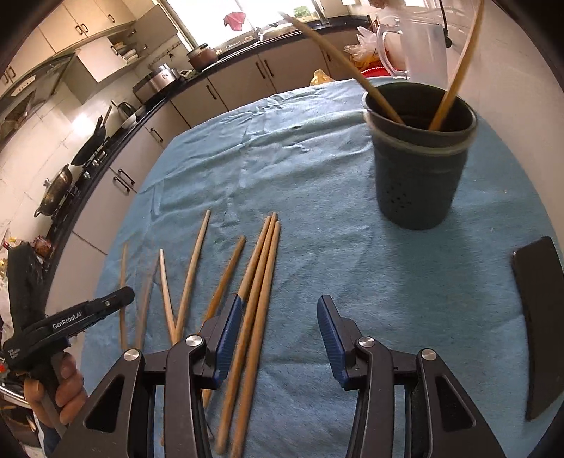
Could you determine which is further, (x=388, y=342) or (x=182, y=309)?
(x=182, y=309)

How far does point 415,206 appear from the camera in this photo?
138mm

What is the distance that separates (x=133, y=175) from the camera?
0.97m

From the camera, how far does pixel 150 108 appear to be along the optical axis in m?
1.12

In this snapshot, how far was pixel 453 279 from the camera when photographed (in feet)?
0.42

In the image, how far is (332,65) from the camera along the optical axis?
928 mm

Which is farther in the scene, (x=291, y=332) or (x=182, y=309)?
(x=182, y=309)

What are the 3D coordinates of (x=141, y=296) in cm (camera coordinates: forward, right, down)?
(24.2, -18.2, 7.1)

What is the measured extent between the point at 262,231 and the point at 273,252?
0.03 metres

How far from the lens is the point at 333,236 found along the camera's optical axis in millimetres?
188

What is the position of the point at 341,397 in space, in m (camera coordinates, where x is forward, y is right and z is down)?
(0.119, 0.044, 0.108)

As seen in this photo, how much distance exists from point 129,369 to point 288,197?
0.692 ft

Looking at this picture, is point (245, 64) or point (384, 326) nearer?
point (384, 326)

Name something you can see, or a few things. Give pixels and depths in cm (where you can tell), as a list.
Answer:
- dark holder cup [420, 168]: 10.6 cm
- clear pitcher [415, 42]
- counter [151, 104]: 118.1 cm
- flat black slab [539, 317]

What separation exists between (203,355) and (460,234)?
207 millimetres

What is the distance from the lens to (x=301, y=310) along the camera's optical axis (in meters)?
0.17

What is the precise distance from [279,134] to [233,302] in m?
0.28

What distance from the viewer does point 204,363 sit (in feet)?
0.23
